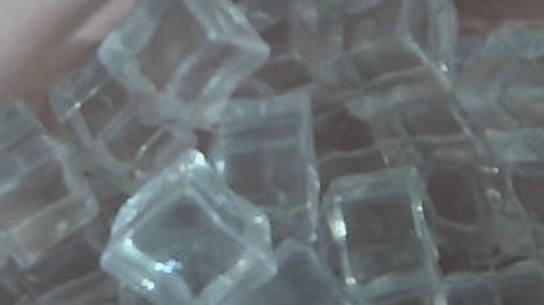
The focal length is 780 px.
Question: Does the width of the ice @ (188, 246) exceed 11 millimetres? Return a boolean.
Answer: true

